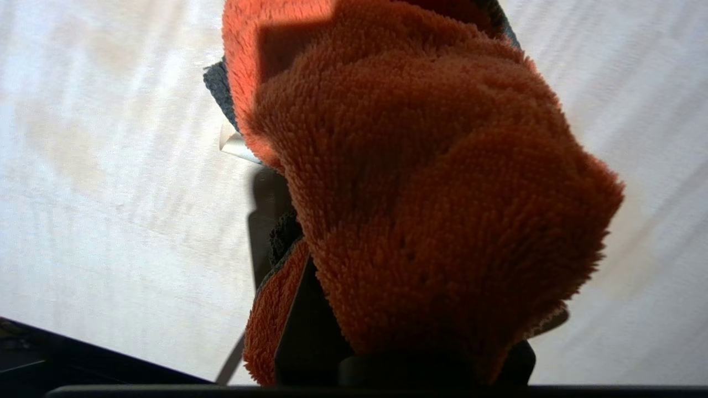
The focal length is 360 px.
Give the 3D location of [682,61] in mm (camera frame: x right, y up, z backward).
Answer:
(106, 45, -115)

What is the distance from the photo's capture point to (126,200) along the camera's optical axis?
5.40 inches

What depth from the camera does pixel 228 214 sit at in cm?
13.8

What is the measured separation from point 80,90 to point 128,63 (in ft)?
0.069

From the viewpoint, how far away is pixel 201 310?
156 millimetres

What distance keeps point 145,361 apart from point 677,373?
25.3 centimetres

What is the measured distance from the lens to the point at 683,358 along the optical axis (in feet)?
0.531

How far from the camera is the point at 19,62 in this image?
120 mm

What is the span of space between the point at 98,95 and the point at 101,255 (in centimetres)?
6.6

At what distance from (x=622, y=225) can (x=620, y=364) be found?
7.6cm

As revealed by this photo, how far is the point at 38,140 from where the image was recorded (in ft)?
0.424

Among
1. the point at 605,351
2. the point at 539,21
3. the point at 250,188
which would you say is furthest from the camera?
the point at 605,351

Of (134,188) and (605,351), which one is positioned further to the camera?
(605,351)

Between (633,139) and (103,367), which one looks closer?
(633,139)

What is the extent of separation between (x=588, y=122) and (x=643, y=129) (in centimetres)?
2.0

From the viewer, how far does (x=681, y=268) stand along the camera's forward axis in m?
0.143

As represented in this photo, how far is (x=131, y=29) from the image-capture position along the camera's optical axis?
11.5cm

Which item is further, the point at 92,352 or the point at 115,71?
the point at 92,352

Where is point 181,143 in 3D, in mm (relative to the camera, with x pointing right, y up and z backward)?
(-63, 21, -128)

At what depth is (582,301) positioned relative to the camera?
0.153 meters

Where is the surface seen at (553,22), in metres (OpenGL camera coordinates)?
(0.063, 0.056, -0.112)

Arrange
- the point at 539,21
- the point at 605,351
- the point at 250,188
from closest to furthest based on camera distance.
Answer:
the point at 539,21
the point at 250,188
the point at 605,351

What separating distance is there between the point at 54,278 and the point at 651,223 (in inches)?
9.70
